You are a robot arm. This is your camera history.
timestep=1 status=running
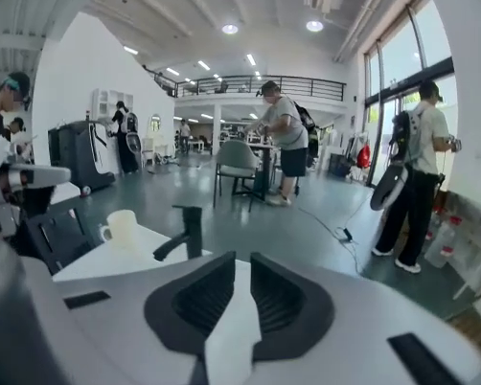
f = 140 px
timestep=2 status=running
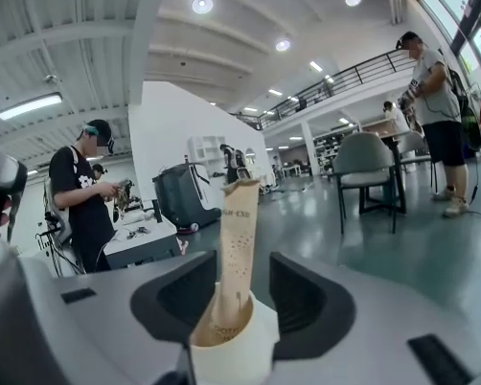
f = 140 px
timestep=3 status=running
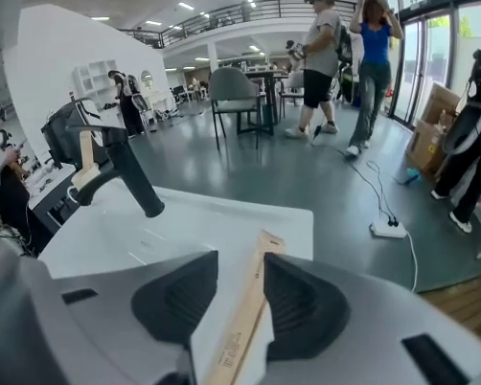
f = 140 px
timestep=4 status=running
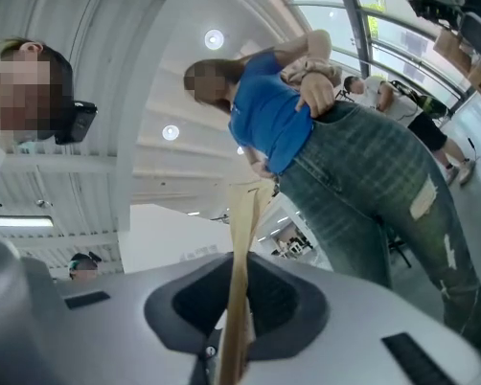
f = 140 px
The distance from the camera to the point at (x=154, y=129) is 15 ft.
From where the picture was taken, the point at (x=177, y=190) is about 25 ft away.
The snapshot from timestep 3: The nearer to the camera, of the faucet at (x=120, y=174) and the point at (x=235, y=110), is the faucet at (x=120, y=174).
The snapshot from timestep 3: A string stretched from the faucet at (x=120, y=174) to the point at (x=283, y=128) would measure 7 ft.
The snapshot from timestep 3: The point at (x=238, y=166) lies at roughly 4 ft from the camera.
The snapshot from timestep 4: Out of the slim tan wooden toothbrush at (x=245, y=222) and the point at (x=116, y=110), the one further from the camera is the point at (x=116, y=110).
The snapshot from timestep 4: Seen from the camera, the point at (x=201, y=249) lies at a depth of 12 ft.
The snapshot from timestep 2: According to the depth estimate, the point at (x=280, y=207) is 8 ft from the camera.
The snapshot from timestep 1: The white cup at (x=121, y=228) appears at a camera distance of 1 ft.
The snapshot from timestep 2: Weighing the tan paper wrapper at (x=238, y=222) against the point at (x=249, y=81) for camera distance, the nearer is the tan paper wrapper at (x=238, y=222).
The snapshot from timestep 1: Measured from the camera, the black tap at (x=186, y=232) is 1 ft away.
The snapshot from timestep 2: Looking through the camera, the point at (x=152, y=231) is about 3 ft away.
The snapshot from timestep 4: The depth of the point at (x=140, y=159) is 17 ft.
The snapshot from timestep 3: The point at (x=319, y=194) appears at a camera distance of 3 ft.
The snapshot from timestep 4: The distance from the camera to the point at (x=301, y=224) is 19 ft.
